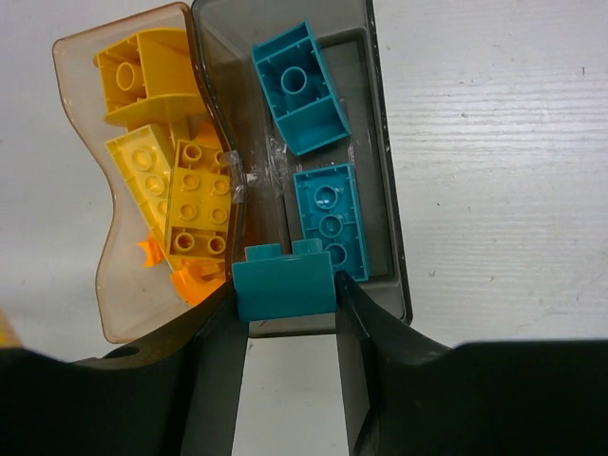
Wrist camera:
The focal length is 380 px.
Of the grey bin at 378,190 and the amber bin at 81,66, which lies nearer to the camera?

grey bin

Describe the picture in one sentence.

A gripper holds a teal toy brick above two translucent bins, one with yellow and orange bricks and the other with teal bricks.

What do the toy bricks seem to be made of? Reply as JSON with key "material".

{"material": "plastic"}

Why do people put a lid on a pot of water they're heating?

To make it boil faster

Find the distance between the amber bin at 81,66 and the teal brick at 285,286. Answer in metres. Just the number.

0.243

How wide is the teal brick at 285,286, for grasping purposes (metres)? Just the number.

0.021

